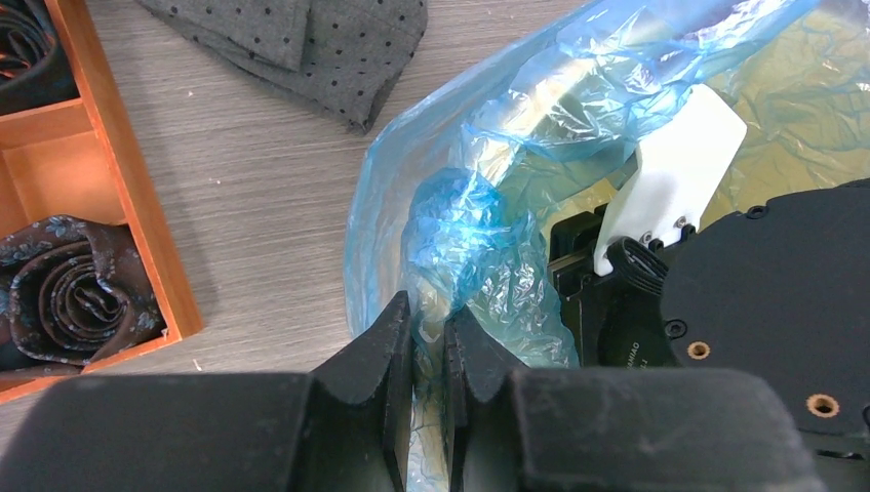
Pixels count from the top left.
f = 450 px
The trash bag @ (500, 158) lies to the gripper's right.
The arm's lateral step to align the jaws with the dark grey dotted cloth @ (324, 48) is 8.2 cm left.
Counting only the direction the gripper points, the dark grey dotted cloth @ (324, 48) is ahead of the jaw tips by 25.5 cm.
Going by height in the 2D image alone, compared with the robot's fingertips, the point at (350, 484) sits lower.
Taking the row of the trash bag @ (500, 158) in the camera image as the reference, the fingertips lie below it.
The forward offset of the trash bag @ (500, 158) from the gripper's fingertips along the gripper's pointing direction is 1.8 cm.
